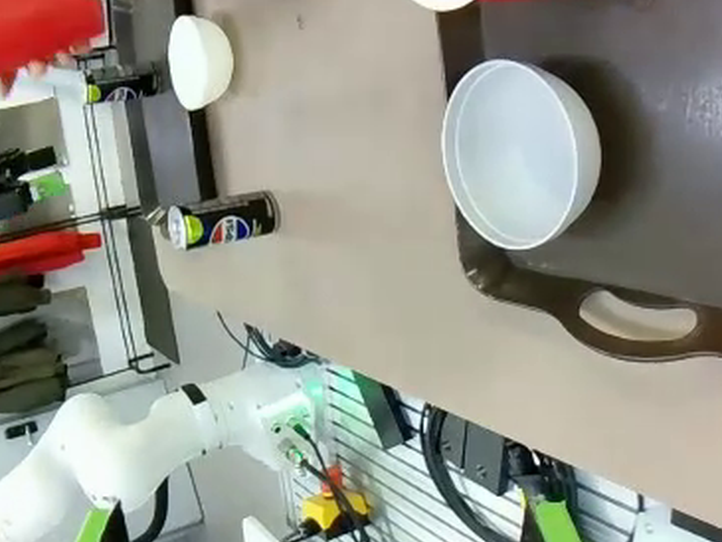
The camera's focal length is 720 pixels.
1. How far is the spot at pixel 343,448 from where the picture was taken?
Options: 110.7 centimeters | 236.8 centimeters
110.7 centimeters
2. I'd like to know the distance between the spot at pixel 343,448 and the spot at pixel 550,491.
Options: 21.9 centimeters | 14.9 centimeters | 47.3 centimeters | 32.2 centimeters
47.3 centimeters
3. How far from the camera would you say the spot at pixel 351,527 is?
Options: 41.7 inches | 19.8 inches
41.7 inches
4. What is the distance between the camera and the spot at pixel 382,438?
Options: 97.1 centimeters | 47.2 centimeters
97.1 centimeters
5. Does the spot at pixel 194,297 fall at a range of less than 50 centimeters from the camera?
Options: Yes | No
No
